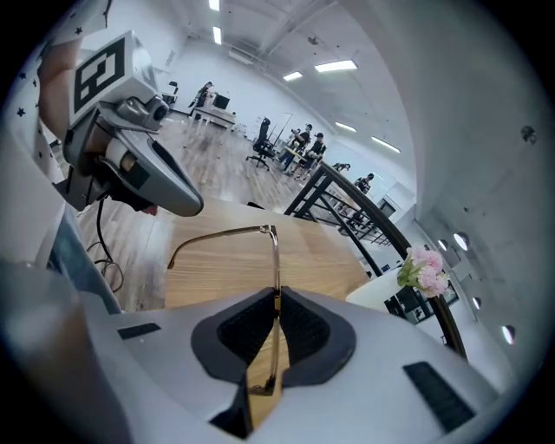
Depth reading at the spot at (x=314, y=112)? 4.41 m
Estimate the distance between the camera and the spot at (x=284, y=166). 4.11 m
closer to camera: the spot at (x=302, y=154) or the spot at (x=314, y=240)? the spot at (x=314, y=240)
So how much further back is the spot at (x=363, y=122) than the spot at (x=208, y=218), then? 3.11 m
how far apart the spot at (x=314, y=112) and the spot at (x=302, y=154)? 2.61 m
